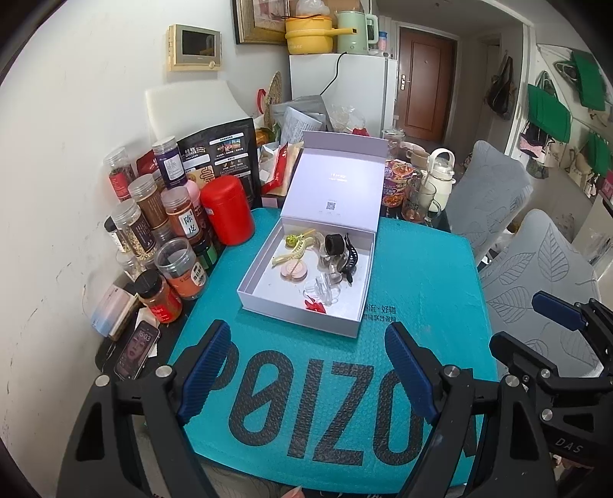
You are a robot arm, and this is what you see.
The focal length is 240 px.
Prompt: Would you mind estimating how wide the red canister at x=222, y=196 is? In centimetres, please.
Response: Looks like 9.7 centimetres.

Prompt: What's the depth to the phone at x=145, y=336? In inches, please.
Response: 15.4 inches from the camera.

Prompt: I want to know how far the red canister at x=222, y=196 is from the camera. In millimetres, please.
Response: 466 millimetres.

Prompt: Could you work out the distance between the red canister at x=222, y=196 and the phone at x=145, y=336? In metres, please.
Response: Close to 0.342 metres.

